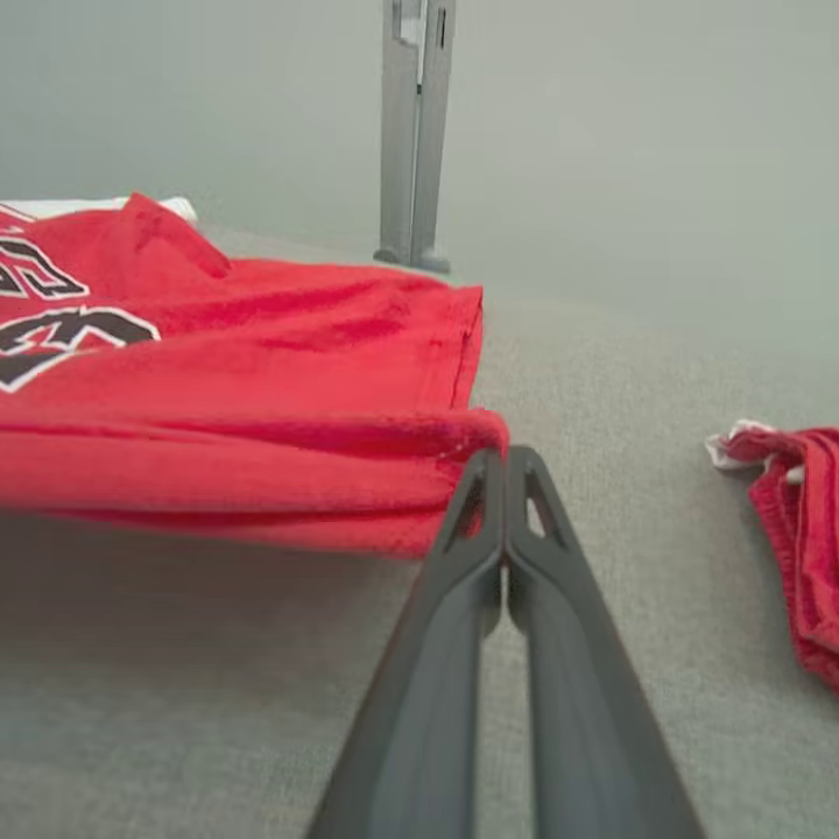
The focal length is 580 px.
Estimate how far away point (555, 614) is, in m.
0.070
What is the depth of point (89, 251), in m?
0.326
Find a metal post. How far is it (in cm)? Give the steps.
Location: (413, 129)
Edge pixels: (381, 135), (444, 136)
Size in the image = sqrt((444 - 381)^2 + (136 - 135)^2) = 63 px
Physical size: about 7.5 cm
Distance from the camera = focal length * physical size / size in the image = 580 * 7.5 / 63 = 69.0 cm
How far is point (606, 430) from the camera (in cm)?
29.8
